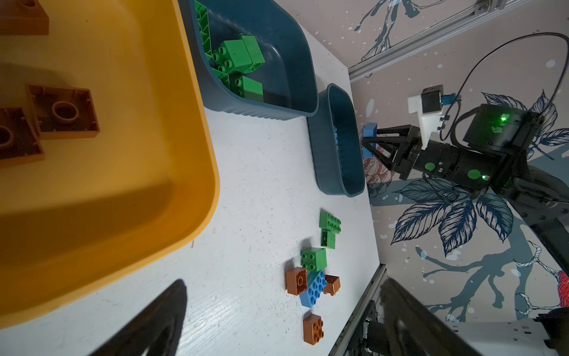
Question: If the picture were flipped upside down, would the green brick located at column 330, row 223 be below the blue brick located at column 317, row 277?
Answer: yes

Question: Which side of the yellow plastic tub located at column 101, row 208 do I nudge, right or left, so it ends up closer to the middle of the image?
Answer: left

